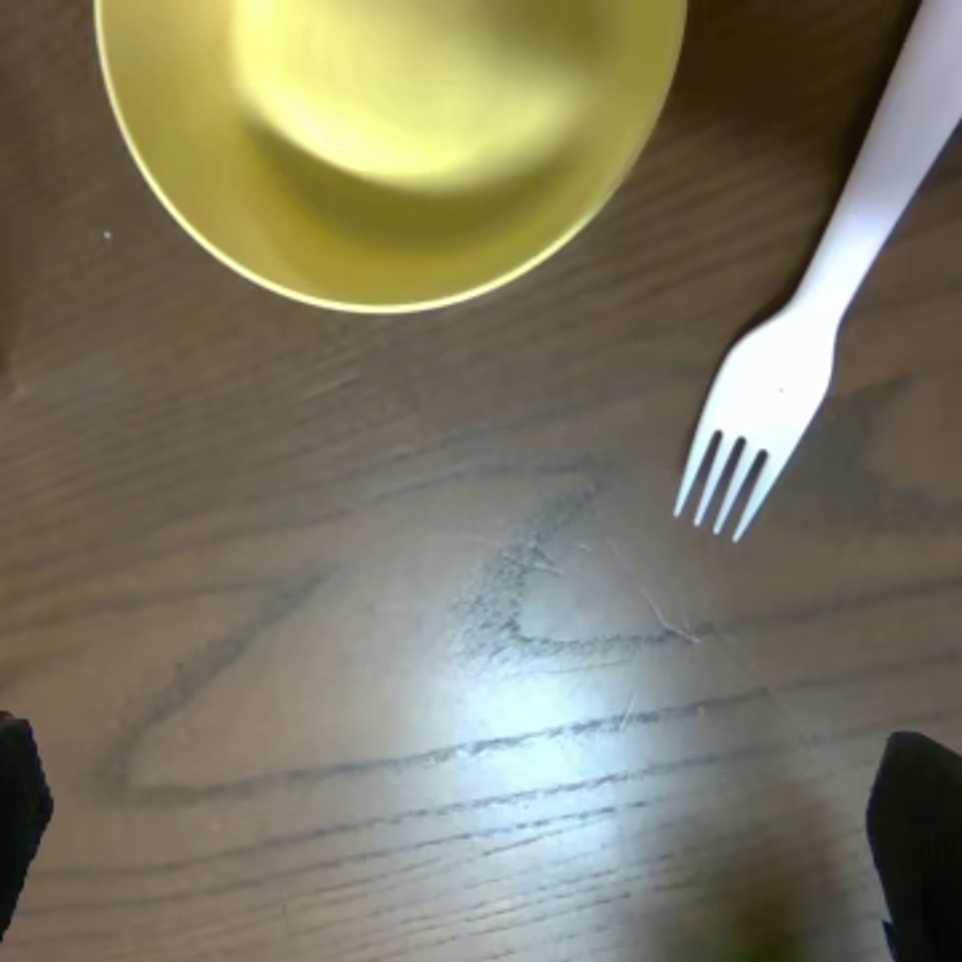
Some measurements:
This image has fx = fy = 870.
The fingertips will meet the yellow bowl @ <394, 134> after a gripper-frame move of 1.3 centimeters to the left, 5.9 centimeters up and 16.0 centimeters forward.
